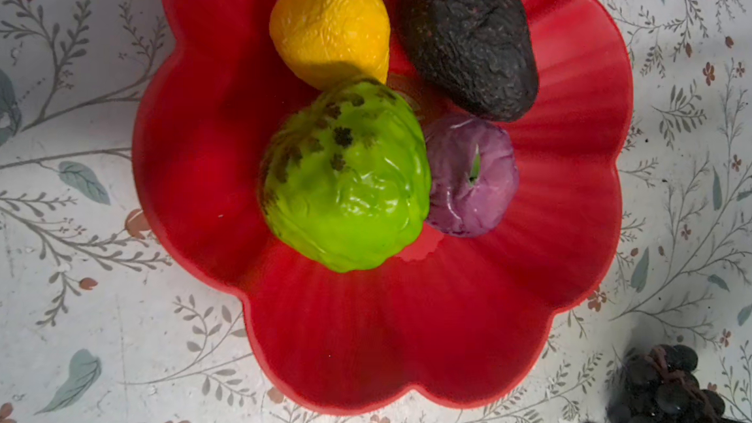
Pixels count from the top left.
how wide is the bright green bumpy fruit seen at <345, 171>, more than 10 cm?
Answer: no
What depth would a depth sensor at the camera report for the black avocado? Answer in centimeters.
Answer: around 20.2 cm
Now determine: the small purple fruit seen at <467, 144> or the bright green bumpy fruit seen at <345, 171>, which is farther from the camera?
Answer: the small purple fruit
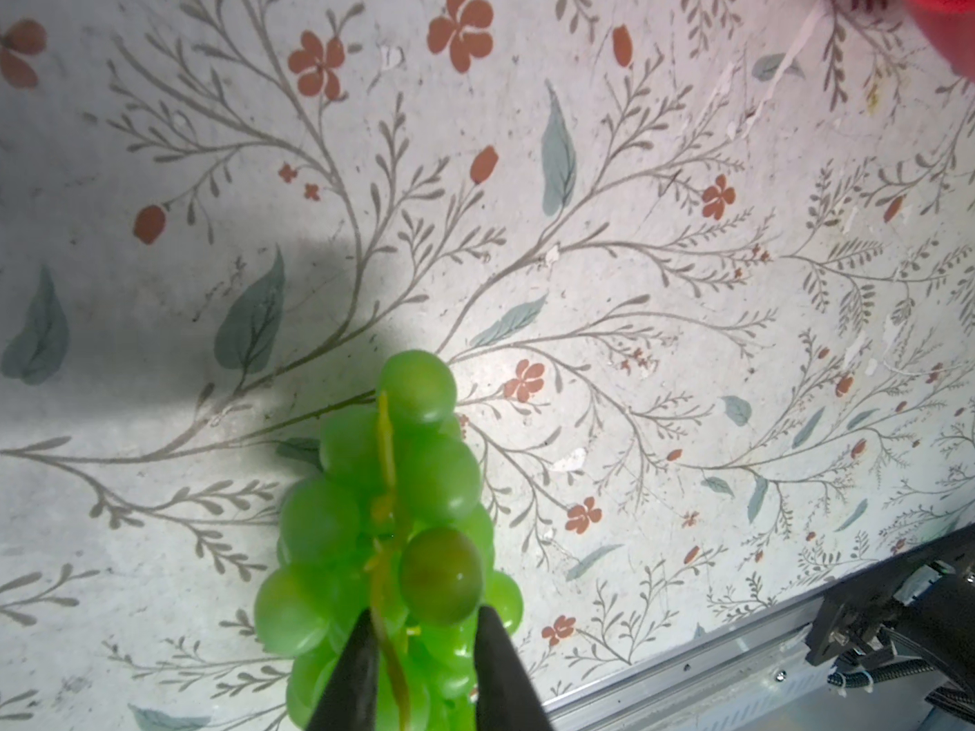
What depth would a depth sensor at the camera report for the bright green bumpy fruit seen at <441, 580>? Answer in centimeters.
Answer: around 8.4 cm
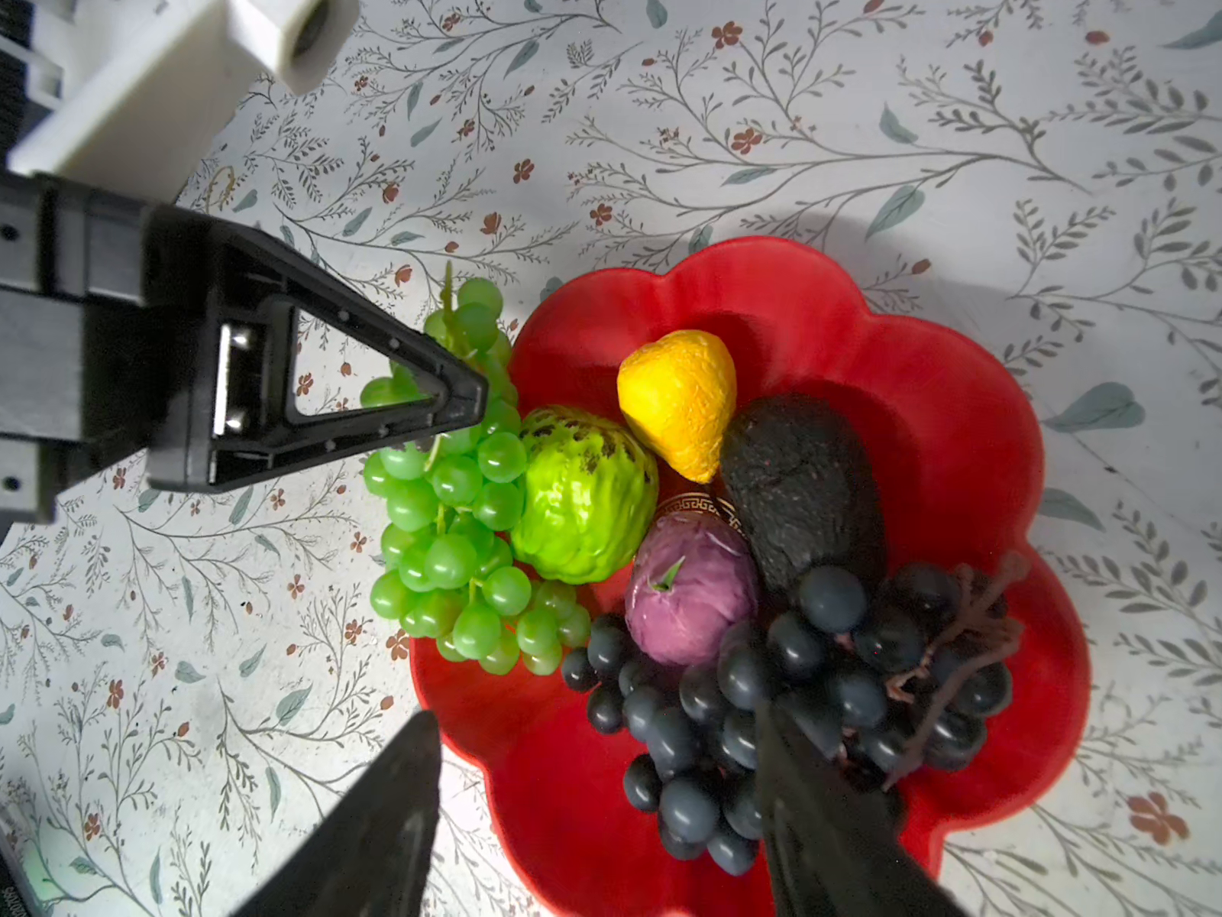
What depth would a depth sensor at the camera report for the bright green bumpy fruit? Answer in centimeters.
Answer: around 20.2 cm
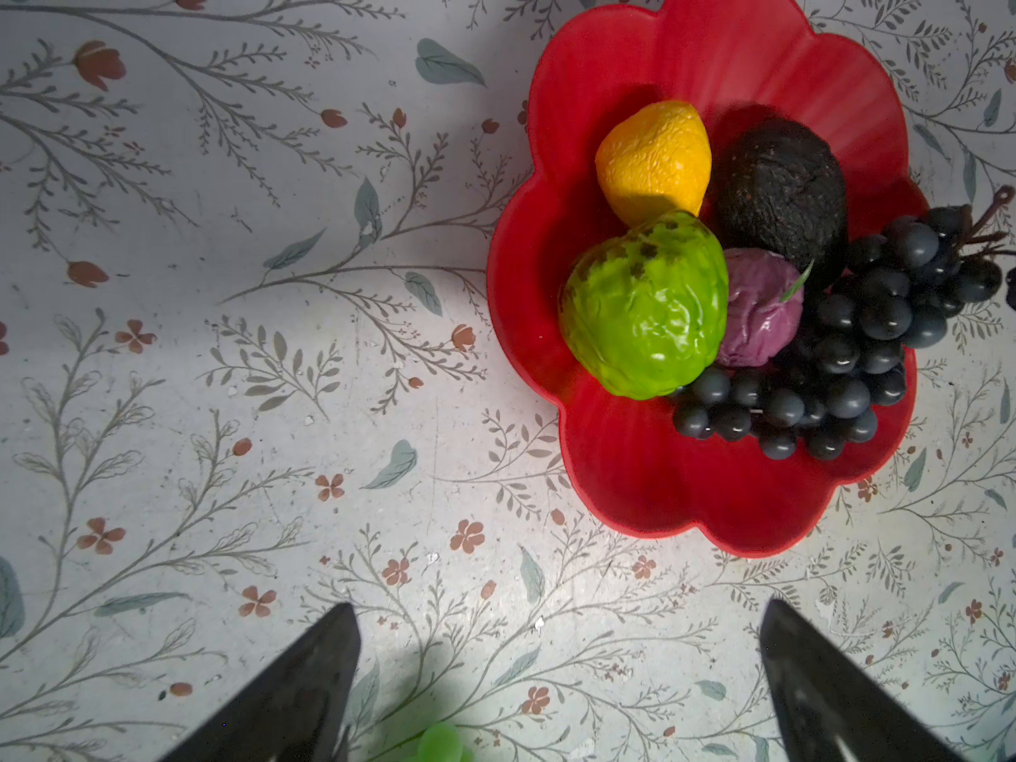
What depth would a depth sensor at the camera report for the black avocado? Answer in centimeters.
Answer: around 20.5 cm
